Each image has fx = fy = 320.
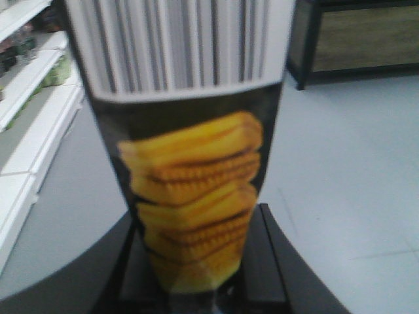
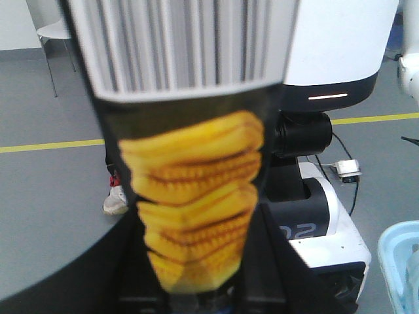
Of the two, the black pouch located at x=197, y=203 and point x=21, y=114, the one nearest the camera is the black pouch located at x=197, y=203.
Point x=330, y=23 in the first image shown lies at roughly 2.06 m from the camera.
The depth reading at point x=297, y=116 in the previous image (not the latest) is 2.01 m.
